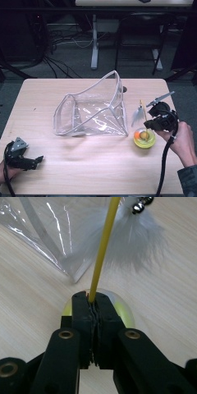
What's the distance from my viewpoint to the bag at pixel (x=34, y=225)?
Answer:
approx. 27.7 cm
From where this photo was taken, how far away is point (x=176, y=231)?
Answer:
approx. 30.8 cm
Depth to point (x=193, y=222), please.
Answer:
approx. 31.6 cm
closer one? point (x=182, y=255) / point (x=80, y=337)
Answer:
point (x=80, y=337)
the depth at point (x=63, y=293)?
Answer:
approx. 25.9 cm
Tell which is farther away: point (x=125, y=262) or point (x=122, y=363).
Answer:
point (x=125, y=262)
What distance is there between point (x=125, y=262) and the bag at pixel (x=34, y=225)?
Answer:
approx. 15.6 cm
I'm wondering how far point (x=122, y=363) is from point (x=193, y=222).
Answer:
approx. 32.0 cm
